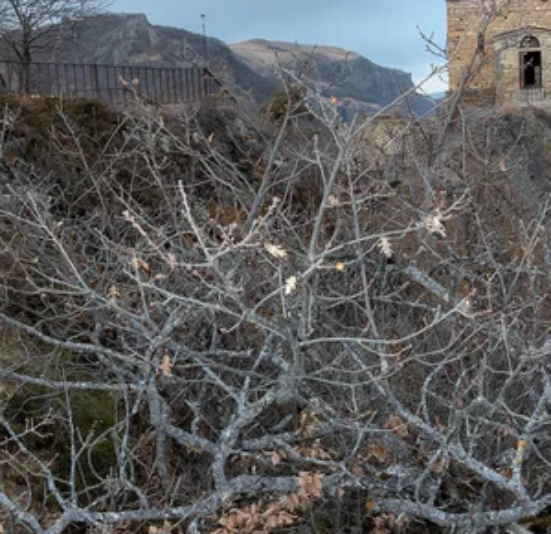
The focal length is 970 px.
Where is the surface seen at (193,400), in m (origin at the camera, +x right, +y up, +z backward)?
(-0.57, -0.95, -6.90)

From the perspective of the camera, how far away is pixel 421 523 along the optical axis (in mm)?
7403

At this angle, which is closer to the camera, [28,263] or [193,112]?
[28,263]

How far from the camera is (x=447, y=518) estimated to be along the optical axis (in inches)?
210

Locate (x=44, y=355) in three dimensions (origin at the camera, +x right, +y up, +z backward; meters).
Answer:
(-1.72, -0.66, -7.36)

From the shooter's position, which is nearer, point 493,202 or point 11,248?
point 11,248

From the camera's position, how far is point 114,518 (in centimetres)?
508

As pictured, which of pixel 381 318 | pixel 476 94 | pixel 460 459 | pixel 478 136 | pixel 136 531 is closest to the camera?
pixel 460 459

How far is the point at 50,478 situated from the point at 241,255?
5.48 ft

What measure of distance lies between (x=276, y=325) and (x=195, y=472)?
2339 mm

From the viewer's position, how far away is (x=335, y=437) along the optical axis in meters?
6.76

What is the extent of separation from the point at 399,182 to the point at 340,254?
261 cm

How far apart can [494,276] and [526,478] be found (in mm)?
1940

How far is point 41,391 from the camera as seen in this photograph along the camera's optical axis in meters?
7.45

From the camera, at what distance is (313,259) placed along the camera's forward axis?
4.84 metres

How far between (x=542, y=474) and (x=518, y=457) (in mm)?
1298

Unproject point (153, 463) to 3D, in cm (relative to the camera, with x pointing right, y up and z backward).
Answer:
(-84, -135, -674)

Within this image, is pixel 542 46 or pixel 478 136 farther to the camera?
pixel 542 46

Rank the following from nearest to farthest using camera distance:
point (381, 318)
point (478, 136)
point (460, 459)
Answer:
point (460, 459) → point (381, 318) → point (478, 136)

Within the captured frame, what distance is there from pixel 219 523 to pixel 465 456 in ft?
4.80

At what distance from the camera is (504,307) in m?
6.29

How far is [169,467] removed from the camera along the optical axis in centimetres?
707

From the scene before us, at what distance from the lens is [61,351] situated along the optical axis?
8.09 meters
